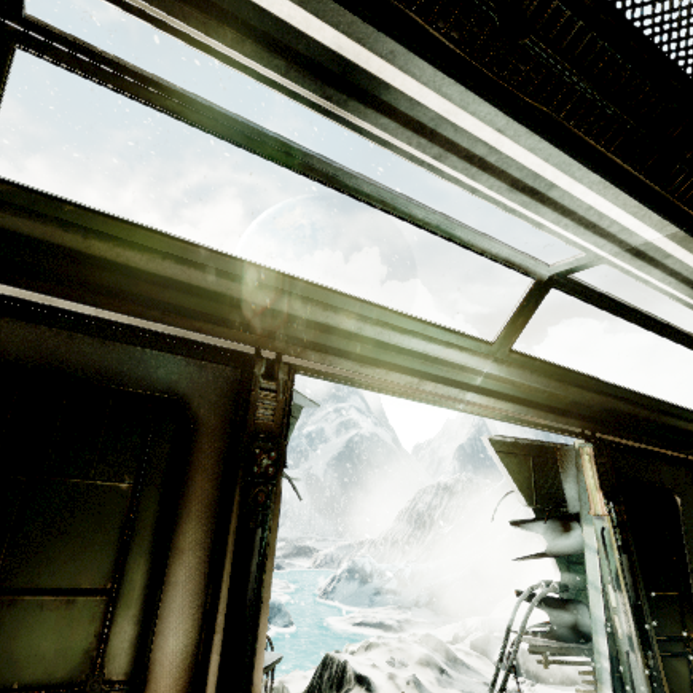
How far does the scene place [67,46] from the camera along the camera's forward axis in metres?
2.02

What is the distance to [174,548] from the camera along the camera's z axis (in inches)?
111

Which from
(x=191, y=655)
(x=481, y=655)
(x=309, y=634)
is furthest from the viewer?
(x=309, y=634)

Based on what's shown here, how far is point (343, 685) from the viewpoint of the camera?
6847 millimetres

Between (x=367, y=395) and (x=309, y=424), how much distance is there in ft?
54.1

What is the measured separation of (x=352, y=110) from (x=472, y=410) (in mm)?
2798

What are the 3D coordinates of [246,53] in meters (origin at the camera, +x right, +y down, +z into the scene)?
(-0.42, -1.23, 2.00)

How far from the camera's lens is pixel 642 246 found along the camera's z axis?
331 cm

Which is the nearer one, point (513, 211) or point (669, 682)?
point (513, 211)

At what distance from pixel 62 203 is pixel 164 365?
104 centimetres

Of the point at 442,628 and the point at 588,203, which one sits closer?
the point at 588,203

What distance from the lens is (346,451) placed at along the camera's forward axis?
177 feet

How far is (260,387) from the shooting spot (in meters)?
3.13

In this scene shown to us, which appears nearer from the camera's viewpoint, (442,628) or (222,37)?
(222,37)

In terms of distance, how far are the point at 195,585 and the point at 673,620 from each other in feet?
15.9

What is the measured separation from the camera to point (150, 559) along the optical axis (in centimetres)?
277

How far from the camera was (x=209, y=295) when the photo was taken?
9.58 ft

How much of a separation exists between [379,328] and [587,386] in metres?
2.33

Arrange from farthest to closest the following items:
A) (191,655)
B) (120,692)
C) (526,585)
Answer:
1. (526,585)
2. (191,655)
3. (120,692)

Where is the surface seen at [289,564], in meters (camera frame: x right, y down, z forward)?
(-2.88, 10.56, 26.45)

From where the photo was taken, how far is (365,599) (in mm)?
18143

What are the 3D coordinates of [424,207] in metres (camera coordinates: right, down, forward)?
(0.47, -0.86, 3.05)

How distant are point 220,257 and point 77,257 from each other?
2.39ft
